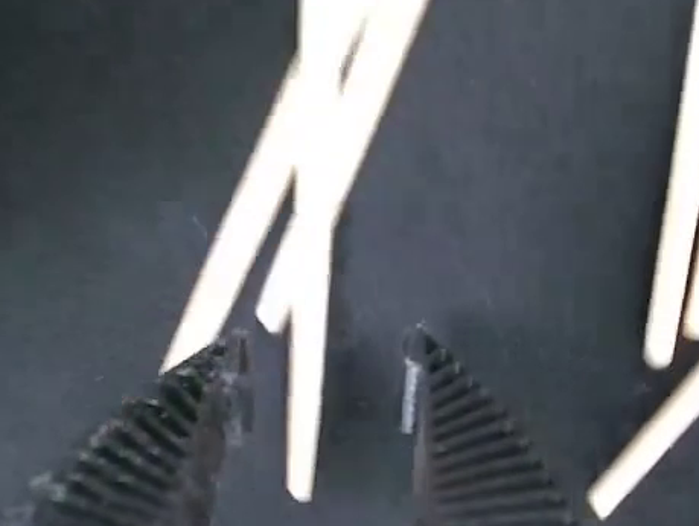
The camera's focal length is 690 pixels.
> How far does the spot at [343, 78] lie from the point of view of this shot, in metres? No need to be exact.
0.13 metres.
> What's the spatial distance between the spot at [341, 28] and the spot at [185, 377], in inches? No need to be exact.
3 inches.
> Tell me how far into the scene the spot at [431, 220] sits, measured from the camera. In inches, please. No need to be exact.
6 inches.
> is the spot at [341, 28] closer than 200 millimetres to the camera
Yes.
